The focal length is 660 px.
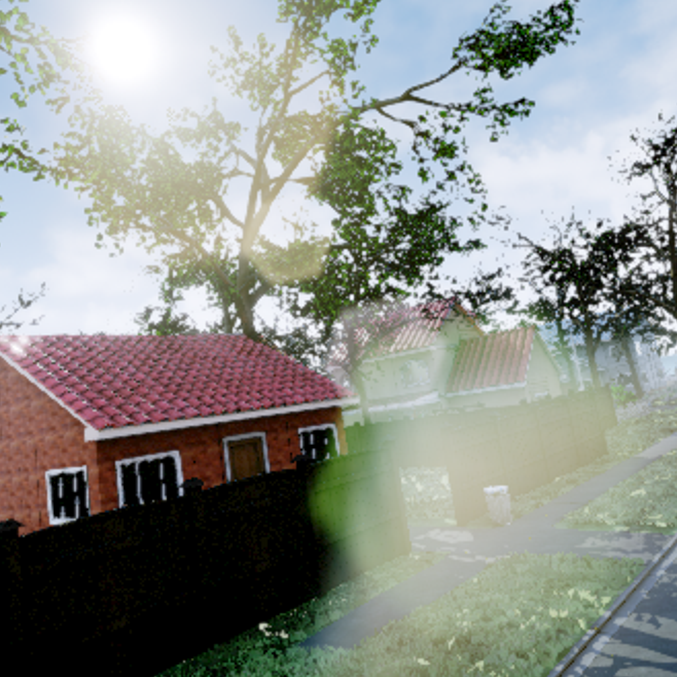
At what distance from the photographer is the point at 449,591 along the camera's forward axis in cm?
1215

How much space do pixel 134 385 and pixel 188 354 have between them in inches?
165

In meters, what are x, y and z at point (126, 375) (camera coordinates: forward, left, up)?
(19.56, 6.30, -1.03)

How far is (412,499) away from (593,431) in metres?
8.84

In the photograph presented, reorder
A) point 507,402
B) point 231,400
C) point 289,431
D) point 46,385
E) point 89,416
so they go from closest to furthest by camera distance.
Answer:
1. point 89,416
2. point 46,385
3. point 231,400
4. point 289,431
5. point 507,402

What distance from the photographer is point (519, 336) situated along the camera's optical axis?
41588 millimetres

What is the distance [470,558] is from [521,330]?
2956 centimetres

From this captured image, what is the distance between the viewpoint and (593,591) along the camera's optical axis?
36.2 ft

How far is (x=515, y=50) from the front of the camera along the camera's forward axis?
1302 inches

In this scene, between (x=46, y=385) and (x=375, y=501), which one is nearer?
(x=375, y=501)

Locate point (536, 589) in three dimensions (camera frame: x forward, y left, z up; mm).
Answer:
(11580, -3338, -4206)

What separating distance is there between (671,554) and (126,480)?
12503 mm

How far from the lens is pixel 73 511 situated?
1729 cm

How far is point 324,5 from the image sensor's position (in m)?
27.2

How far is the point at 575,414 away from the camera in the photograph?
25092 mm

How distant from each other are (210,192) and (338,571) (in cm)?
2725

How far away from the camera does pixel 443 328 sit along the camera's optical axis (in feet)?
142

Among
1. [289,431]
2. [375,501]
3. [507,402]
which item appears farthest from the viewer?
[507,402]

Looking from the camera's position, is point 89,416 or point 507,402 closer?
point 89,416

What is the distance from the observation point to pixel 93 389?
59.5ft

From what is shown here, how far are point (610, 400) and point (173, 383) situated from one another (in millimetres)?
27582

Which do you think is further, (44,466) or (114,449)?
(44,466)

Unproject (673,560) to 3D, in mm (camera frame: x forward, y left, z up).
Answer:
(12492, -6126, -4011)
